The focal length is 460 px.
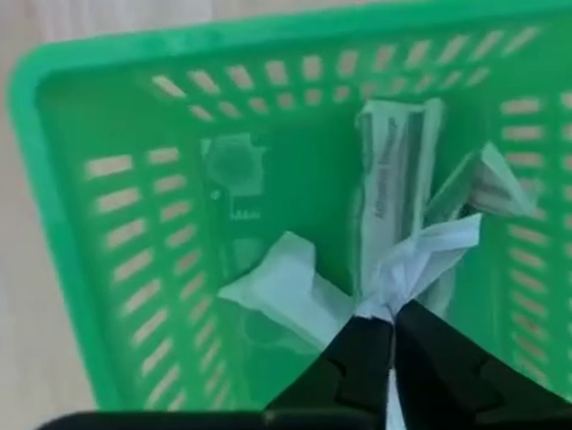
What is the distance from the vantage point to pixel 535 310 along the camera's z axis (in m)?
0.12

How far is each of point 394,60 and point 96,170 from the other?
62 mm

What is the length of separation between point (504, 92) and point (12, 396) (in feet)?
0.56

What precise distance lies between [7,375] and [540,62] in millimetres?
172

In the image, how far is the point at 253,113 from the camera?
0.12 meters

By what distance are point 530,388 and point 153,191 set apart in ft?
0.29

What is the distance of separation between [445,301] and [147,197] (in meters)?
0.09

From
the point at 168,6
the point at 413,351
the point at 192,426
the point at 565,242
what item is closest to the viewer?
the point at 192,426

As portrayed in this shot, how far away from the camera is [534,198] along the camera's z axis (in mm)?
111

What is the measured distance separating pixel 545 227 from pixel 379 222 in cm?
4.3

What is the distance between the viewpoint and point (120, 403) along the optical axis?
8.9cm

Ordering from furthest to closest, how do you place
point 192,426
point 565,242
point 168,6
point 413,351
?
point 168,6 > point 565,242 > point 413,351 > point 192,426

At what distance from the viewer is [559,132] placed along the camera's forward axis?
98mm

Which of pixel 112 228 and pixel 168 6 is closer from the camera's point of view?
pixel 112 228

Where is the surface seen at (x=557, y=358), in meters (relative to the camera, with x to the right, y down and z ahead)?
(0.073, 0.039, 0.113)

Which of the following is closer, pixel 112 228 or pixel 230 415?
pixel 230 415

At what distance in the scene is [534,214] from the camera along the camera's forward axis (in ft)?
0.37

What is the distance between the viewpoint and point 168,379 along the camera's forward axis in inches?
4.19

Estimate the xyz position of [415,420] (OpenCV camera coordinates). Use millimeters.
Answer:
(24, 37, 79)

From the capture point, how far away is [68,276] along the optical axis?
0.273ft

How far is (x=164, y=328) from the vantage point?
4.26 inches

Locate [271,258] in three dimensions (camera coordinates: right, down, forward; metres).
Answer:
(-0.004, 0.012, 0.132)

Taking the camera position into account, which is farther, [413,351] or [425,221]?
[425,221]
